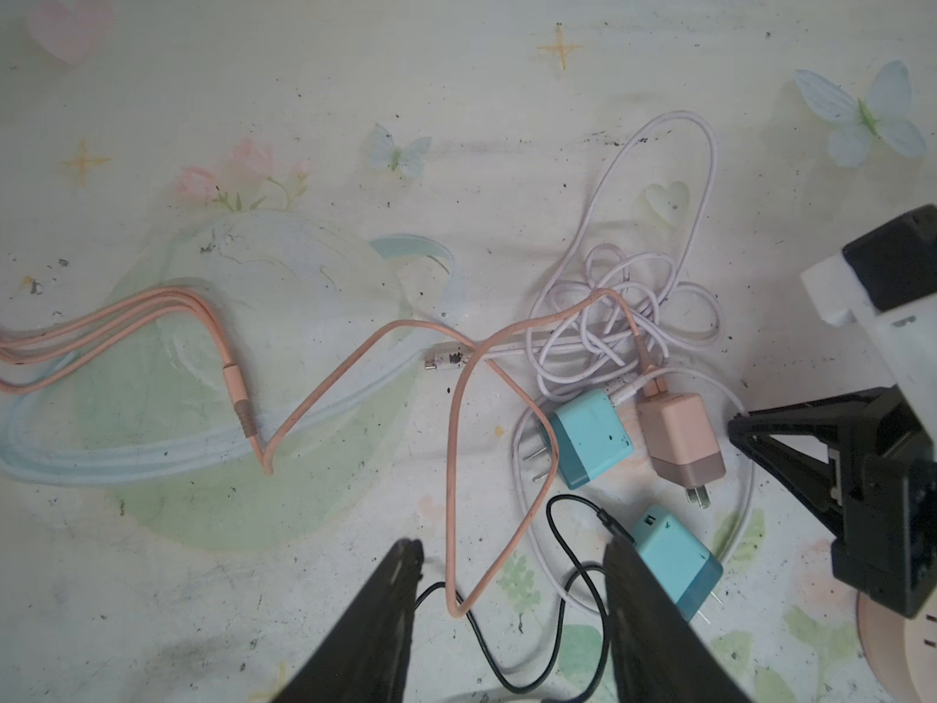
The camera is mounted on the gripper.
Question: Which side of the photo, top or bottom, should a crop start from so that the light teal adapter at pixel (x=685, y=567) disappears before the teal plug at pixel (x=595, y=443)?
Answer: bottom

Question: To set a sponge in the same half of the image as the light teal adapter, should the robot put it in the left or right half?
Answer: right

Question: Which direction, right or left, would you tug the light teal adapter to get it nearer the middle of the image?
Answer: left

